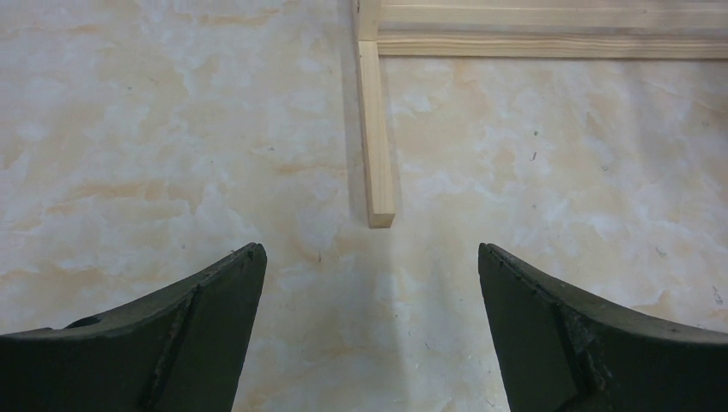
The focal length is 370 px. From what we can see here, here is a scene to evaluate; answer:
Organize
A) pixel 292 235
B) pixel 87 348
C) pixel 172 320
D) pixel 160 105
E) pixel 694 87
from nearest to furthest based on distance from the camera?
1. pixel 87 348
2. pixel 172 320
3. pixel 292 235
4. pixel 160 105
5. pixel 694 87

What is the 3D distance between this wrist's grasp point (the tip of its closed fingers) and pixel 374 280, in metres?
0.061

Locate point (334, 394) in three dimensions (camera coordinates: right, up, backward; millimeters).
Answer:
(-18, -93, -182)

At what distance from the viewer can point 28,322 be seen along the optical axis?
0.598 ft

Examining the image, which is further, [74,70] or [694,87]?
[694,87]

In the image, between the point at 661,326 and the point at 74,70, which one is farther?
the point at 74,70

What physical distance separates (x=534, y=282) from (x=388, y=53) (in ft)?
0.697

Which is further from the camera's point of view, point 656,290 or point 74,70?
point 74,70

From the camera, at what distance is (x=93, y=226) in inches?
8.03

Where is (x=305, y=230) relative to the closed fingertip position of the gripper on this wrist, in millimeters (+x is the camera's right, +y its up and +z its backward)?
(-37, 5, -65)

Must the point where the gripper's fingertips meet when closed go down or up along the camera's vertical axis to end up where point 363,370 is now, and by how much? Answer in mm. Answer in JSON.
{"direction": "down", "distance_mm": 64}

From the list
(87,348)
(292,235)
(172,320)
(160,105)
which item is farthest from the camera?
(160,105)

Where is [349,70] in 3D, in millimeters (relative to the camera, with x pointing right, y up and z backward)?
(-14, 96, -264)

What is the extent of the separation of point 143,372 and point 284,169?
0.546 feet

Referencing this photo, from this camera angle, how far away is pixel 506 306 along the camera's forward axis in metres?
0.118

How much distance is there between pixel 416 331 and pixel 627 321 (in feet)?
0.437

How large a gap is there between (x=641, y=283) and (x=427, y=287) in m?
0.131

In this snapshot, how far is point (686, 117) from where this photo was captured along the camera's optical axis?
10.86 inches

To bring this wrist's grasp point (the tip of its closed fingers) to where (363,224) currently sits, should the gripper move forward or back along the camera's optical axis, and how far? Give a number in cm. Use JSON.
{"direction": "forward", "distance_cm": 7.0}

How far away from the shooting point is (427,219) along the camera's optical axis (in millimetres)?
224

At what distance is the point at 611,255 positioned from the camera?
0.225 metres

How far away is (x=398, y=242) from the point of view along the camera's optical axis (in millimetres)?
216

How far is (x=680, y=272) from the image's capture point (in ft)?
0.737

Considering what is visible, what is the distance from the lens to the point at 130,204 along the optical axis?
0.211m

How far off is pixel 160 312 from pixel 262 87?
20.1 cm

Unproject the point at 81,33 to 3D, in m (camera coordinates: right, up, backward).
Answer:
(-0.201, 0.121, -0.256)
